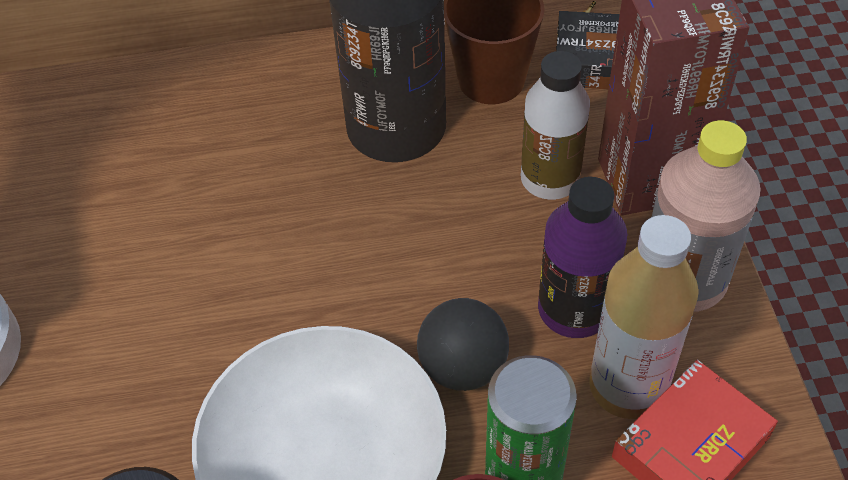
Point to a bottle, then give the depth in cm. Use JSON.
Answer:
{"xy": [555, 127], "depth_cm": 84.4}

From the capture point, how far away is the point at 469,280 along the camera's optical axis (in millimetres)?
870

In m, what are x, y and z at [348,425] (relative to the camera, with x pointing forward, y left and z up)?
(0.795, 0.054, -0.134)

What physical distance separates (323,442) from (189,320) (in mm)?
154

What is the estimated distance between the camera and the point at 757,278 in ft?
2.832

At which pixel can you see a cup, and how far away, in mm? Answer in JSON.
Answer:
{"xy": [492, 60], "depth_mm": 923}

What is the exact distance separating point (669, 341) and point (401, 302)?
0.231 metres

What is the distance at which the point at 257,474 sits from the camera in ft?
2.538

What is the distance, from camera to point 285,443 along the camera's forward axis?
78.8 cm

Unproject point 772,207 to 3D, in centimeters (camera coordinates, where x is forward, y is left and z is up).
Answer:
(167.0, -52.7, 4.9)

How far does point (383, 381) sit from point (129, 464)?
7.47 inches

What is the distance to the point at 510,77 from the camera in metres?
0.950

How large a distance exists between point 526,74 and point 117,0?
18.94 inches

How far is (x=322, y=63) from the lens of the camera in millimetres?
1016

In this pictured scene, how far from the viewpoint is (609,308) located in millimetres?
713

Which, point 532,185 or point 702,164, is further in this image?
point 532,185

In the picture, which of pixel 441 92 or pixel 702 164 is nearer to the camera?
pixel 702 164

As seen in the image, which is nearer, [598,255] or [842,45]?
[598,255]

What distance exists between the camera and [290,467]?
0.777 m
